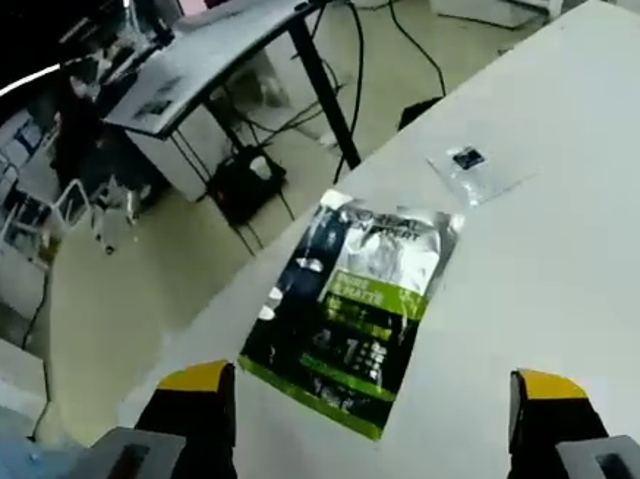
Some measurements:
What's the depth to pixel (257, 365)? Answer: Approximately 8.0 in.
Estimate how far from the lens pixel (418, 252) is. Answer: The camera is 7.9 in from pixel (418, 252).
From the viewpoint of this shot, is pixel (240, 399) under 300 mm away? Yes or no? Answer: yes
